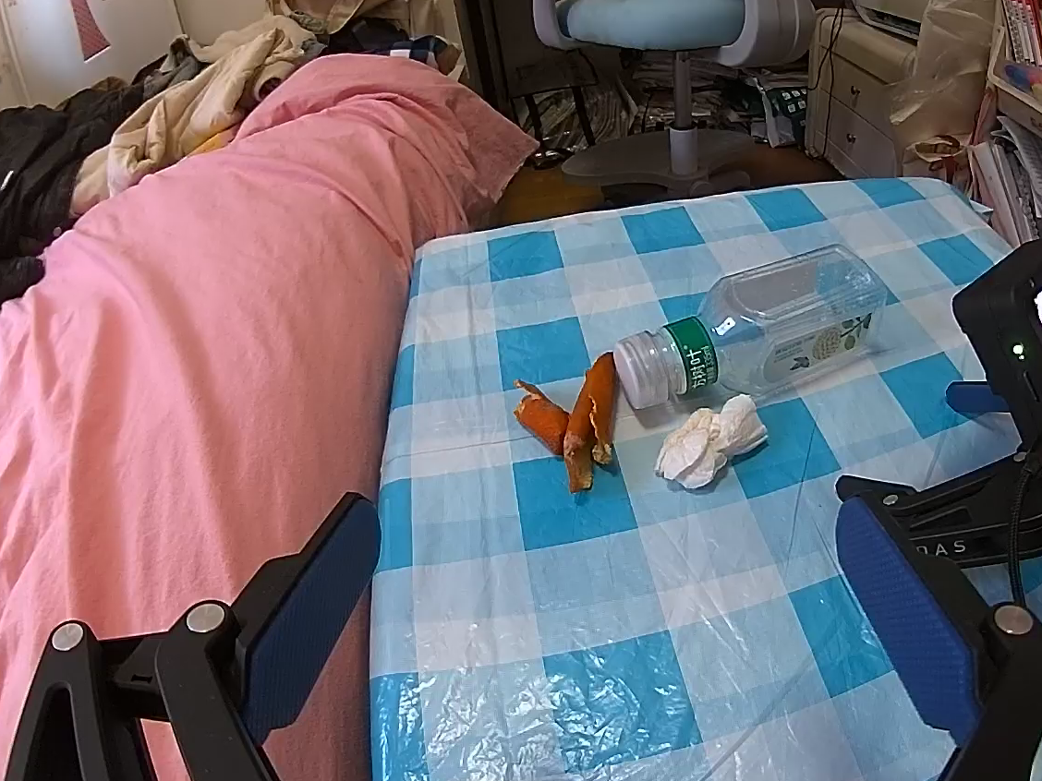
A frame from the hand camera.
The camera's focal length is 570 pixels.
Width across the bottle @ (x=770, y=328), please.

around 6.9 cm

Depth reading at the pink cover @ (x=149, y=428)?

around 25.5 cm

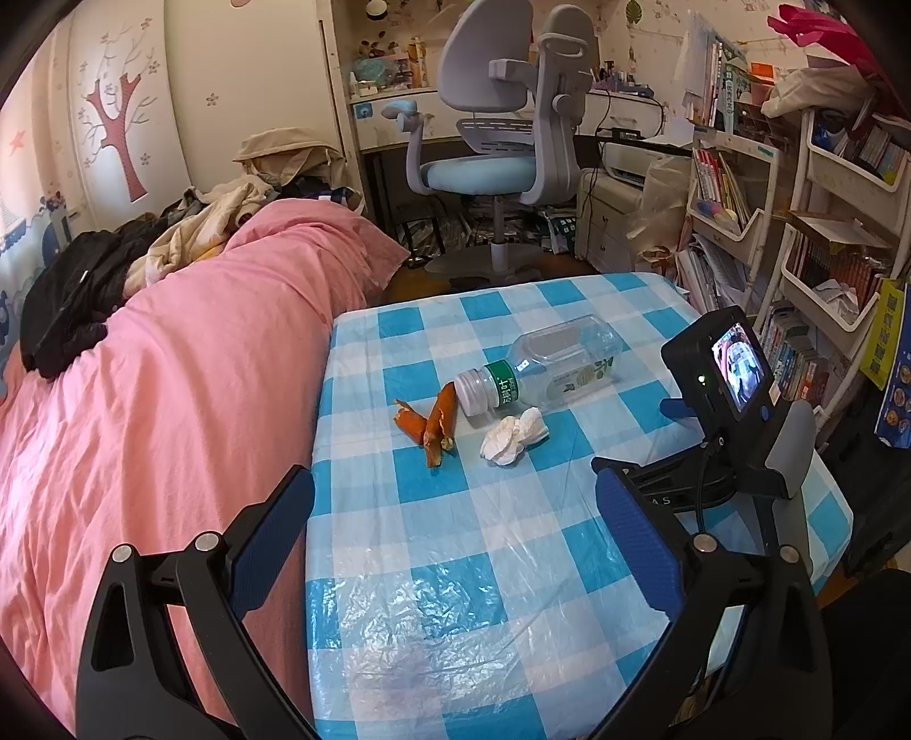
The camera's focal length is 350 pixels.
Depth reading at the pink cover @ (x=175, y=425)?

around 25.8 cm

